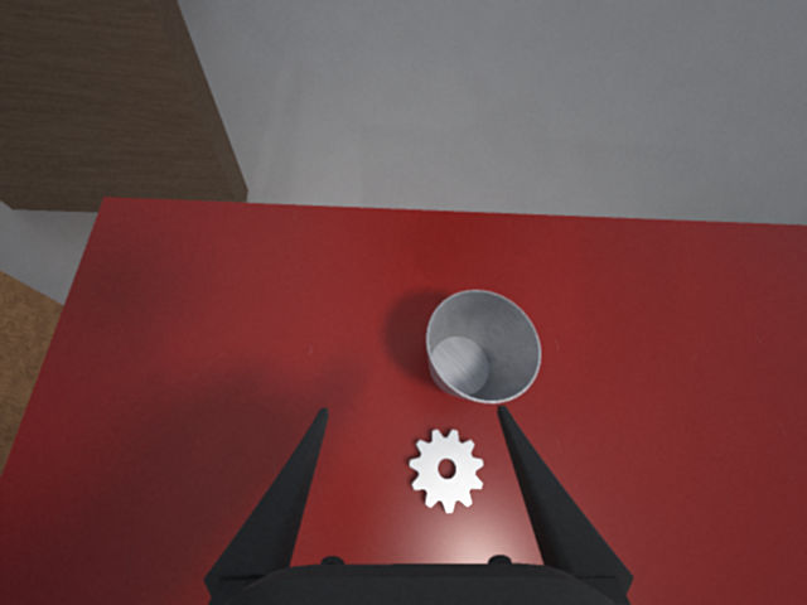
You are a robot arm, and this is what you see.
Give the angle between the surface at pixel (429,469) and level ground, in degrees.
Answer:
0°
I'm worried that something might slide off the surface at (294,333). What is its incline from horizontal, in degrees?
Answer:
0°
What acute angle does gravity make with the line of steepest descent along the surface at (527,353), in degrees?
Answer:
12°
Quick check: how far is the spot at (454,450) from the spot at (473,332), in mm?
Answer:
92 millimetres
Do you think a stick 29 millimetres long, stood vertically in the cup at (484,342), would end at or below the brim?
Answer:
Yes
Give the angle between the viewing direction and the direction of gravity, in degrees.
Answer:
26°
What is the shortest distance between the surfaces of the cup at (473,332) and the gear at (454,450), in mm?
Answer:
24 millimetres
